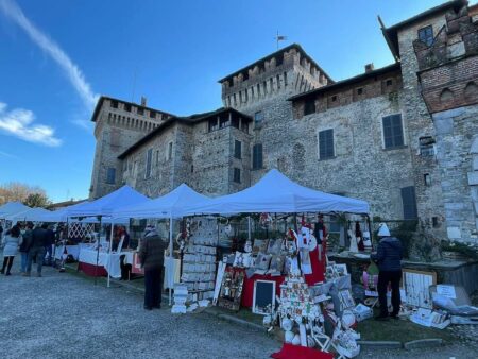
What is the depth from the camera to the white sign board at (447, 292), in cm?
495.3
